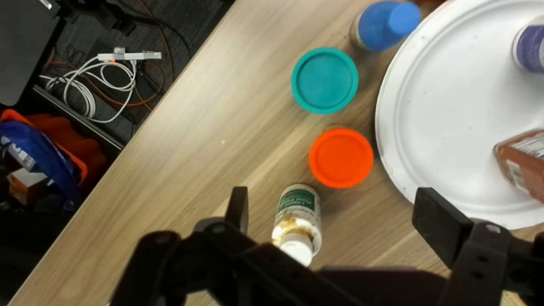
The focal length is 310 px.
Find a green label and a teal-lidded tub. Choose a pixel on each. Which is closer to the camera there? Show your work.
Green label: at (298, 199), depth ~ 28.6 cm
Teal-lidded tub: at (324, 80), depth ~ 24.2 cm
Compare the depths: 24.2 < 28.6
Answer: teal-lidded tub
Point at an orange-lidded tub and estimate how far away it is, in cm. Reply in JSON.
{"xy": [341, 158], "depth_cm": 25.8}
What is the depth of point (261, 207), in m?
0.337
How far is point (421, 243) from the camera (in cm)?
32.7
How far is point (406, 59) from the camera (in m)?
0.257
